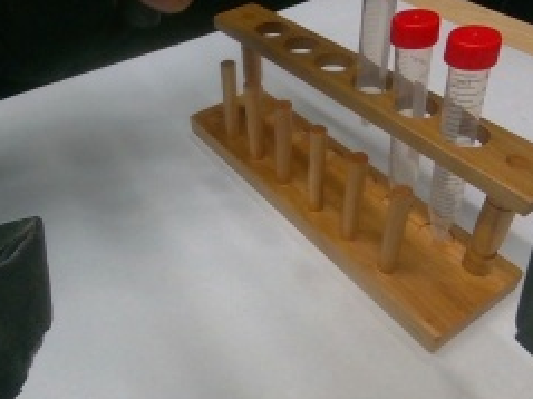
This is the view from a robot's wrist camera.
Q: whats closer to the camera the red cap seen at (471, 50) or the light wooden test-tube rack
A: red cap
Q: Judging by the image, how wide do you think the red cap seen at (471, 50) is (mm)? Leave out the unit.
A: 20
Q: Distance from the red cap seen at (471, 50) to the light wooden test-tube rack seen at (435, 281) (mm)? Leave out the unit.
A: 118
